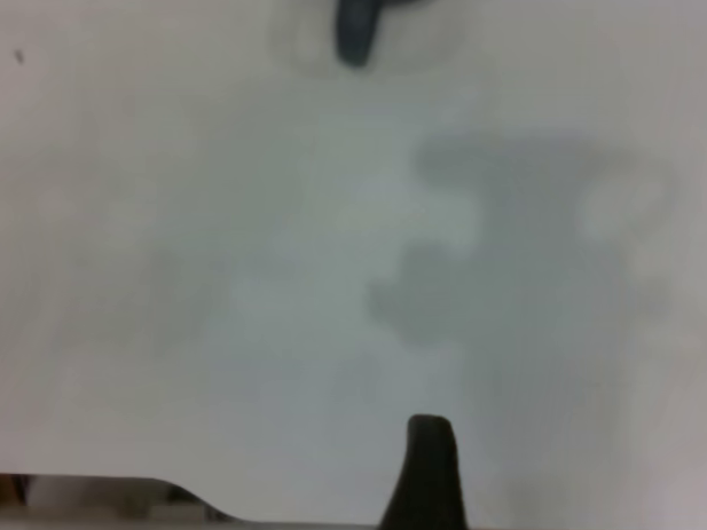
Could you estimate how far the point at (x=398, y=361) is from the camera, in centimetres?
Maybe 40.0 centimetres.
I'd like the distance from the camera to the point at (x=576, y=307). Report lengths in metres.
The camera is 0.395 metres from the point at (x=576, y=307).
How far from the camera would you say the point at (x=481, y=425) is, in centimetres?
40.0 centimetres or so.
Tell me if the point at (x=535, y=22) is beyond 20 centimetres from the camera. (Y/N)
Y
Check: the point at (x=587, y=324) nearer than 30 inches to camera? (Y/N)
Y
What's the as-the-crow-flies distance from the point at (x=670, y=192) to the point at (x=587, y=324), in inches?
It comes to 3.4 inches.
